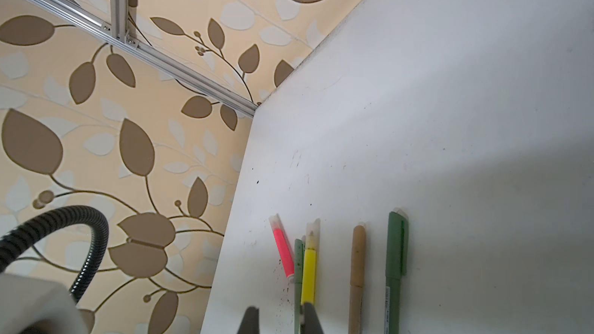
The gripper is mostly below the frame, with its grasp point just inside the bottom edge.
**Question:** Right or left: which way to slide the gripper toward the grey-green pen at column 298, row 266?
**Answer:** right

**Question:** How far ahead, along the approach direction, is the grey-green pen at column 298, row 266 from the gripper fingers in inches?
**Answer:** 7.9

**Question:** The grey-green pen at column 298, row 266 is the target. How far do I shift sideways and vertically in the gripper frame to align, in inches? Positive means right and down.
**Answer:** (1.2, 6.8)

